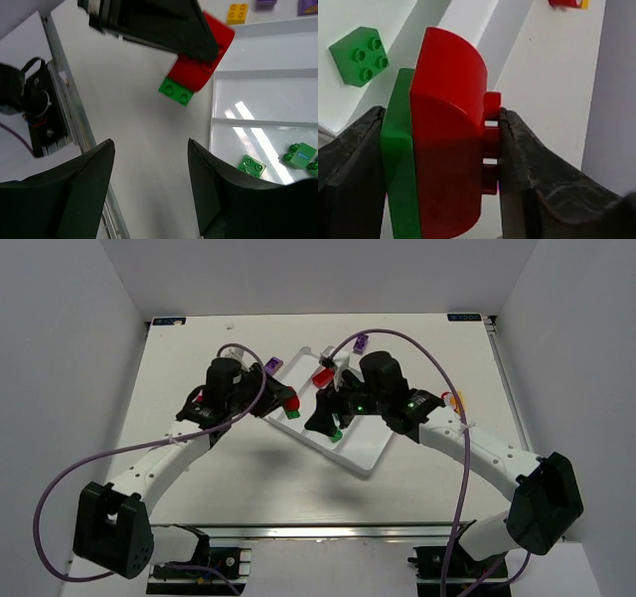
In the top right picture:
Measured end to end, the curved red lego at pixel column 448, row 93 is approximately 0.066 m.
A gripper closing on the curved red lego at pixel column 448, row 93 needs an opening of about 0.023 m.
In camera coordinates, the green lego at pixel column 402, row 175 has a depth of 0.132 m.
